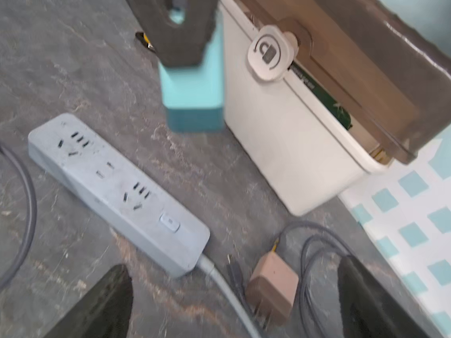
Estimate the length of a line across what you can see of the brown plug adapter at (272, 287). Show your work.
Real size ~ 5.5 cm
Endpoints: (248, 304), (295, 272)
Apparent size = sqrt((295 - 248)**2 + (304 - 272)**2) = 57 px
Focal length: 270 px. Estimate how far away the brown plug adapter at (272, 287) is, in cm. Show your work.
Depth = focal length * real size / apparent size = 270 * 5.5 / 57 = 26.1 cm
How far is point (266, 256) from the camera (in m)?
0.279
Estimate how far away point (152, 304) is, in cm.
21.8
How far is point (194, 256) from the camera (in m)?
0.230
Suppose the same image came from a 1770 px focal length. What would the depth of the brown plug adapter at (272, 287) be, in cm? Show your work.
Depth = focal length * real size / apparent size = 1770 * 5.5 / 57 = 170.8 cm
